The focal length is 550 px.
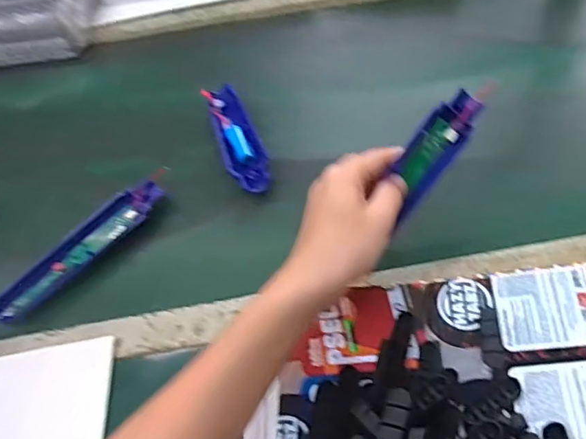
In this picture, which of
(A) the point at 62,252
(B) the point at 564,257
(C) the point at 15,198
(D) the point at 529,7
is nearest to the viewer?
(B) the point at 564,257

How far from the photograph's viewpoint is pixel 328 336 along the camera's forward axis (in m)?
0.442

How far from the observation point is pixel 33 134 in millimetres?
786

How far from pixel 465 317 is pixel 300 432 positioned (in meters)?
0.152

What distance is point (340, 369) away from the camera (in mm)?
430

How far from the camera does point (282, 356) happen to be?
35.4 cm

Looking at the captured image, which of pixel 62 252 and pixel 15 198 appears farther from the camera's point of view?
pixel 15 198

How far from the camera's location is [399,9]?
0.713 m

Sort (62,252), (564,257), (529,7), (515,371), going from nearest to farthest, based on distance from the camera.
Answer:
(515,371) → (564,257) → (62,252) → (529,7)

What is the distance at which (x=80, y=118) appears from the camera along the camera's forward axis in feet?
2.642

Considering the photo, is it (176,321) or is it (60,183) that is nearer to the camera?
(176,321)

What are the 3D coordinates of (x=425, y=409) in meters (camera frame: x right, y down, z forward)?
(0.089, 0.125, 0.358)

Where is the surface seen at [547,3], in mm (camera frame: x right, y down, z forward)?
(331, -283, 654)

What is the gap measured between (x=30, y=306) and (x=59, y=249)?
55mm

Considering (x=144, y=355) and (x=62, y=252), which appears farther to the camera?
(x=62, y=252)

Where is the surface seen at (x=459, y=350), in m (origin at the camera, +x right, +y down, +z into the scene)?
(0.131, 0.102, 0.415)

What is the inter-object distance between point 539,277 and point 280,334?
224mm

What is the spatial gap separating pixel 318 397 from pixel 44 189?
1.802 feet

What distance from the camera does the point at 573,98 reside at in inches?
22.49

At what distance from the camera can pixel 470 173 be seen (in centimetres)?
56.8

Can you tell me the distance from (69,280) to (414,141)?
34.5cm

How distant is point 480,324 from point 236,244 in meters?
0.296

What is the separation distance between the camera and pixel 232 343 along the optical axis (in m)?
0.339
